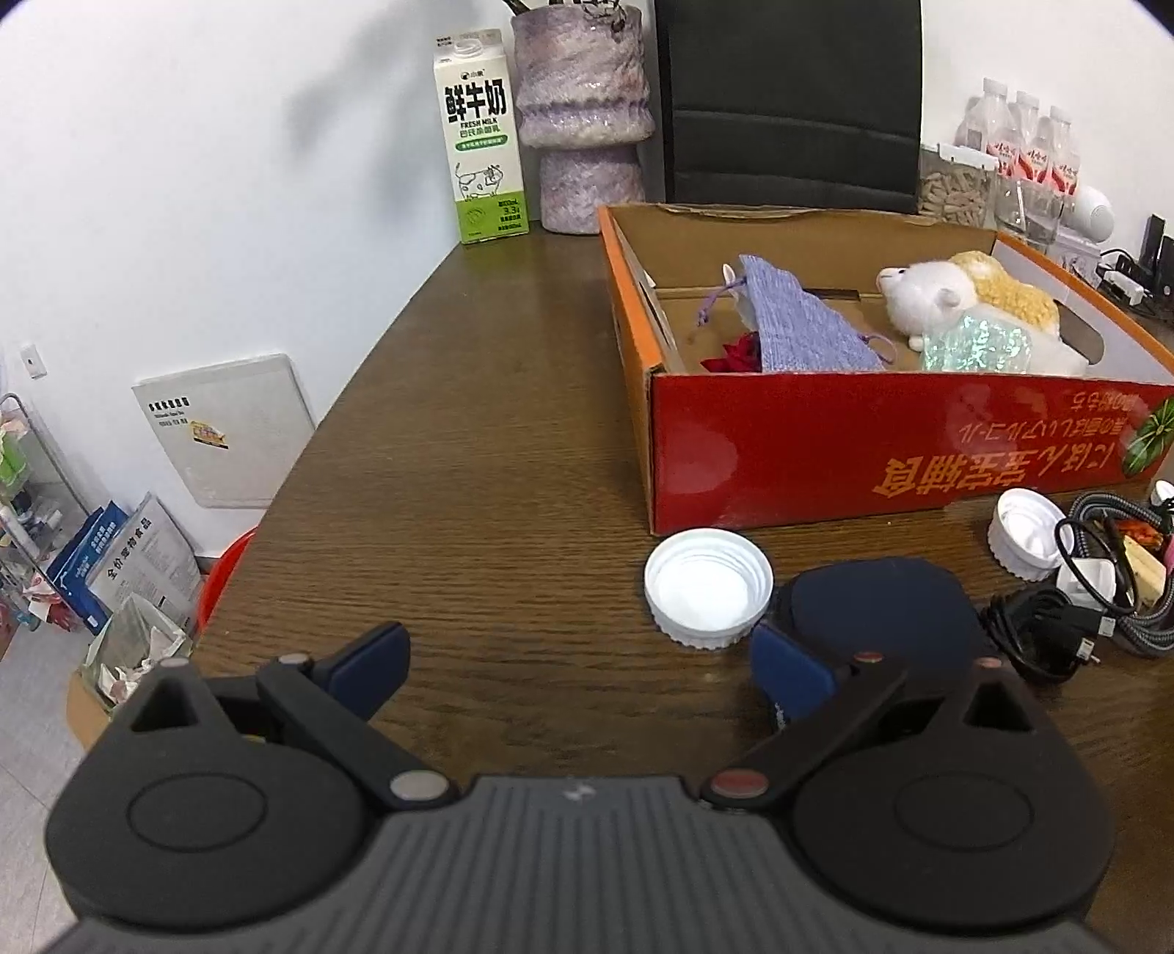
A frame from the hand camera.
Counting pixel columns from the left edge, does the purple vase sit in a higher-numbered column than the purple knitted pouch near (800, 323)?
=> no
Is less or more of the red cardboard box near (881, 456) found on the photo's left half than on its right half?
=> less
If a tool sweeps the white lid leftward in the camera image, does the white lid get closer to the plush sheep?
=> no
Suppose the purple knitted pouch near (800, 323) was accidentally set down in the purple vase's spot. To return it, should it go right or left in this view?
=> right
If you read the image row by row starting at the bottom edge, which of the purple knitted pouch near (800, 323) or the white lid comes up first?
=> the white lid
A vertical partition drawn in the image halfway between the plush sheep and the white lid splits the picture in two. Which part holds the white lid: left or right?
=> left
